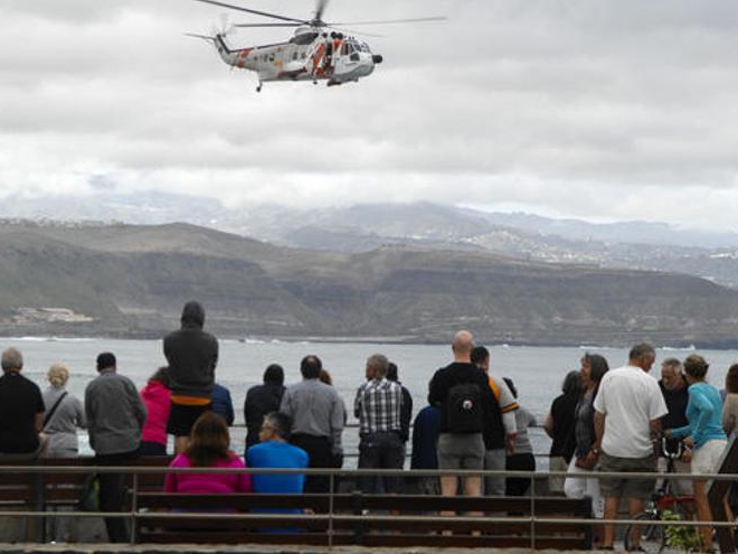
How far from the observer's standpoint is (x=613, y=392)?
12.7m

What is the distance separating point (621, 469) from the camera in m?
12.8

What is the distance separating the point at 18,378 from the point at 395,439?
3.48 meters

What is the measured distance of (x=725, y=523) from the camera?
1187 centimetres

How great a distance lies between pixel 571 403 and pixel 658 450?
4.72 feet

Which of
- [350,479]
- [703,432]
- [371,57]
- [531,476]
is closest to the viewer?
[531,476]

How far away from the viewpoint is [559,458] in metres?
14.8

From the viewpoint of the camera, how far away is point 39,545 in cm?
1173

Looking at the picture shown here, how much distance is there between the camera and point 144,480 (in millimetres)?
13016

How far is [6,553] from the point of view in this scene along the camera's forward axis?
11.5 meters

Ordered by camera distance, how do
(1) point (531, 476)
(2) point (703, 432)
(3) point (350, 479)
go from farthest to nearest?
1. (3) point (350, 479)
2. (2) point (703, 432)
3. (1) point (531, 476)

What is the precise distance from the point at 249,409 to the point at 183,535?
326cm

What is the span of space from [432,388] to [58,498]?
11.0ft

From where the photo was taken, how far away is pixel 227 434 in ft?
36.8

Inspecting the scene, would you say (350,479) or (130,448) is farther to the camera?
(350,479)

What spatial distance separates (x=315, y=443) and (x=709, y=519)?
3540 millimetres

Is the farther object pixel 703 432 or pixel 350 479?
pixel 350 479

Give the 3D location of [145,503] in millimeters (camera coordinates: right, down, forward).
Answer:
(-1634, 1654, 11461)

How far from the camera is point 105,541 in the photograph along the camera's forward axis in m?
12.6

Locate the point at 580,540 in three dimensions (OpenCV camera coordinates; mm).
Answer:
(1574, 1952, 11625)

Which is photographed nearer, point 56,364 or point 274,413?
point 274,413

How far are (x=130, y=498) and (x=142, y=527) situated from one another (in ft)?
3.82

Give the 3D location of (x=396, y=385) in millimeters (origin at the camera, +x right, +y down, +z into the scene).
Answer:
(252, 997, 14391)
